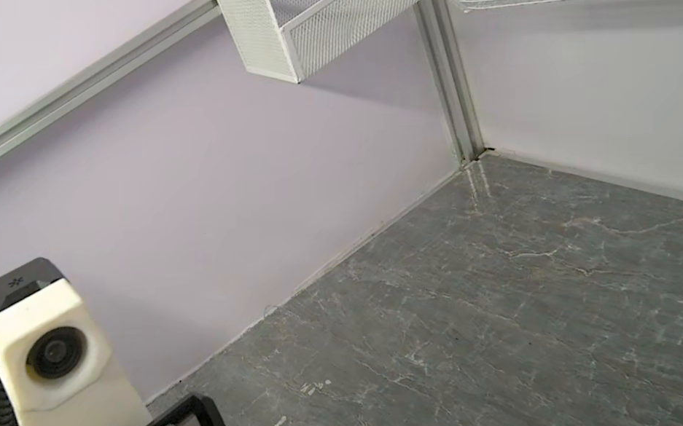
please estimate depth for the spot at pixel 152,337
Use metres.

0.65 metres or so.

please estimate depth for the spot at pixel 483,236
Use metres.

0.69 metres or so.

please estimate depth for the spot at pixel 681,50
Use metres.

0.58 metres or so.

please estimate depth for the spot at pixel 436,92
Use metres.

0.83 metres or so.

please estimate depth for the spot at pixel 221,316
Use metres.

0.70 metres or so.

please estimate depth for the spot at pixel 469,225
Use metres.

0.71 metres or so.

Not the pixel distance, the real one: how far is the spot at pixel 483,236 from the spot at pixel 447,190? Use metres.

Somewhere around 0.12 metres.

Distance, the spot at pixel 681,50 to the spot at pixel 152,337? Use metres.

roughly 0.67 metres

